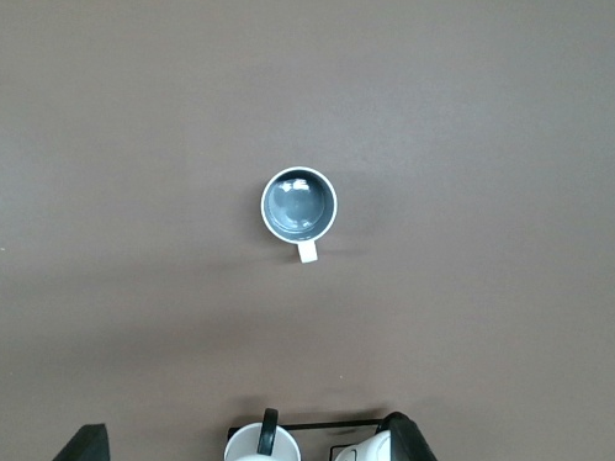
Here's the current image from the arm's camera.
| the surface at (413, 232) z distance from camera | 623 mm. |
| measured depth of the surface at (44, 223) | 602 mm. |
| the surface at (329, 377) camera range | 635 mm. |
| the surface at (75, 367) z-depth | 619 mm. |
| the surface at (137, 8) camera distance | 586 mm. |
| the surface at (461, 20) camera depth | 603 mm. |
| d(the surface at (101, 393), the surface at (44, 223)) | 241 mm. |
